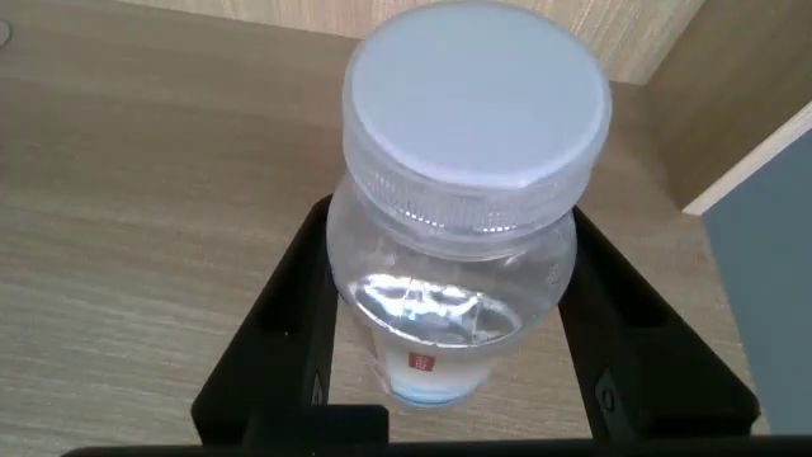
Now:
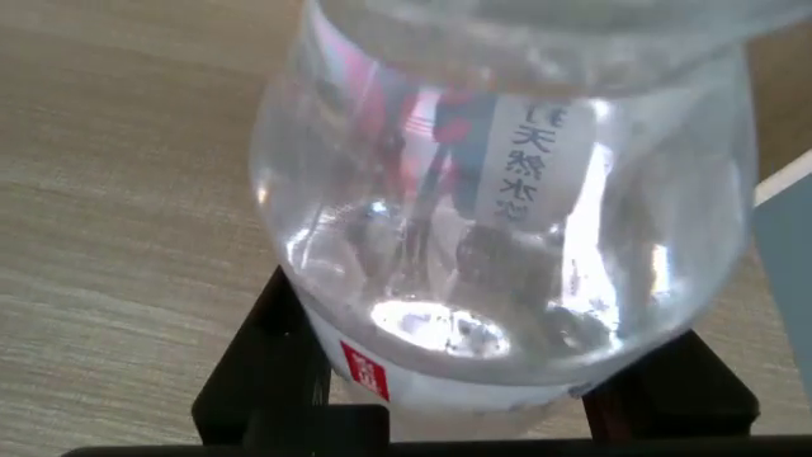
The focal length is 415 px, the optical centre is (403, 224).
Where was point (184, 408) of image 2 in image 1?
hidden
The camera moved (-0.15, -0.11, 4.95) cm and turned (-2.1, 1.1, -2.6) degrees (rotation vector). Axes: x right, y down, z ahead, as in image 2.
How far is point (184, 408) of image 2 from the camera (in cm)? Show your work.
In image 1: hidden, so can't triangulate
Depth ≈ 17.0 cm
